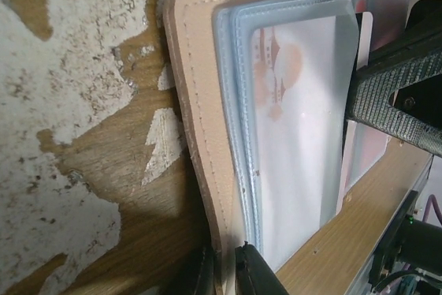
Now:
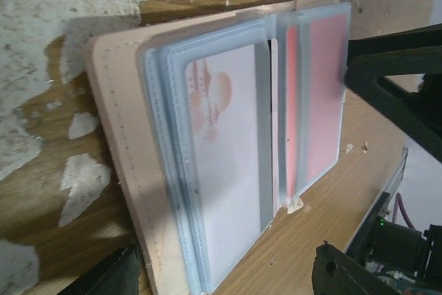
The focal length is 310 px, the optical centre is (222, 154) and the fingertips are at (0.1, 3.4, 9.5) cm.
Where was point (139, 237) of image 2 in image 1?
[208, 218]
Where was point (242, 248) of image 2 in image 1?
[297, 242]
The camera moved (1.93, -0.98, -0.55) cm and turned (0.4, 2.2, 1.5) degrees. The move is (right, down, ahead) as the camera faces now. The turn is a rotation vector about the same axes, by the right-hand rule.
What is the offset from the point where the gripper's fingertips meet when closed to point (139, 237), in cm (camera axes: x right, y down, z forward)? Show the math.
Match in image 1: (208, 218)
Lens distortion: small
Without the rotation = (208, 218) rotated by (-0.4, -2.2, -1.5) degrees = (198, 221)
Disparity in x = 198 - 139 = 59 px
Pixels from centre = 198 - 222 = -24 px
Depth = (focal length * move right - pixels from centre * move ahead) / disparity = (310 * 1.93 - (-24) * (-0.55)) / 59 = (598.3 - 13.2) / 59 = 585.1 / 59 = 9.9 cm
Right of the camera = (x - centre x) * depth / focal length = (139 - 222) * 9.9 / 310 = -2.7 cm
Down from the camera = (y - centre y) * depth / focal length = (237 - 154) * 9.9 / 310 = 2.7 cm
Offset = (right, down, depth) - fingertips = (-2.7, 2.7, 9.9) - (0.1, 3.4, 9.5) = (-2.8, -0.7, 0.4) cm
Would the fingertips close on that exact spot? maybe
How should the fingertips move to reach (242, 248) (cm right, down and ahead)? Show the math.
Match in image 1: (297, 242)
Lens distortion: small
Without the rotation = (297, 242) rotated by (-0.4, -2.2, -1.5) degrees = (287, 242)
Disparity in x = 287 - 242 = 45 px
Pixels from centre = 287 - 222 = 65 px
Depth = (focal length * move right - pixels from centre * move ahead) / disparity = (310 * 1.93 - 65 * (-0.55)) / 45 = (598.3 - (-35.75)) / 45 = 634.05 / 45 = 14.1 cm
Right of the camera = (x - centre x) * depth / focal length = (242 - 222) * 14.1 / 310 = 0.9 cm
Down from the camera = (y - centre y) * depth / focal length = (248 - 154) * 14.1 / 310 = 4.3 cm
Offset = (right, down, depth) - fingertips = (0.9, 4.3, 14.1) - (0.1, 3.4, 9.5) = (0.8, 0.9, 4.6) cm
Would the fingertips close on that exact spot? no
